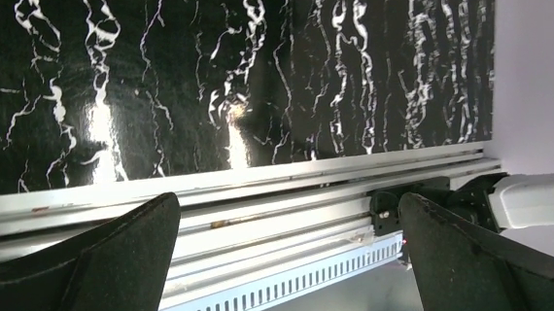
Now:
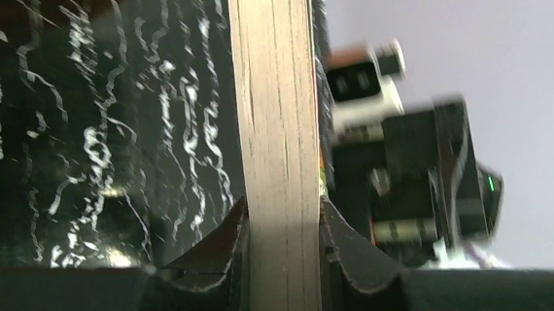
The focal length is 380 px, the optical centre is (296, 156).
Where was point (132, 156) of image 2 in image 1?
[284, 19]
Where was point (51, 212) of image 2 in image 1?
[211, 57]
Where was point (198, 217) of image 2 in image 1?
[338, 95]
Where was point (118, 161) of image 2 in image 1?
[270, 21]
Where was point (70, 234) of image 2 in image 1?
[226, 82]
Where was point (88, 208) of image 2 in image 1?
[242, 61]
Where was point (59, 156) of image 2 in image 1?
[223, 6]
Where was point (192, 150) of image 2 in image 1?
[339, 24]
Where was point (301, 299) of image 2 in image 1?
moved
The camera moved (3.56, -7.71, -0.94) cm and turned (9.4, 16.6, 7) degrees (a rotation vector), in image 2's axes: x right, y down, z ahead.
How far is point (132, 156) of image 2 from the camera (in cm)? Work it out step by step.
Match in image 1: (284, 19)
Lens distortion: small
Corrected for the turn = (284, 19) rotated by (-9.4, -16.6, -7) degrees = (159, 90)
Shift in y = 90 - 156 = -66 px
Pixels from centre = 90 - 156 = -66 px
Depth = (focal length * move down - pixels from centre * move ahead) / shift = (380 * (-7.71) - (-66) * (-0.94)) / (-66) = (-2929.8 - 62.04) / (-66) = -2991.84 / (-66) = 45.3 cm
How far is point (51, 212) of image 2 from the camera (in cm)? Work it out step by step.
Match in image 1: (211, 57)
Lens distortion: small
Corrected for the turn = (211, 57) rotated by (-9.4, -16.6, -7) degrees = (79, 133)
Shift in y = 133 - 212 = -79 px
Pixels from centre = 133 - 156 = -23 px
Depth = (focal length * move down - pixels from centre * move ahead) / shift = (380 * (-7.71) - (-23) * (-0.94)) / (-79) = (-2929.8 - 21.62) / (-79) = -2951.42 / (-79) = 37.4 cm
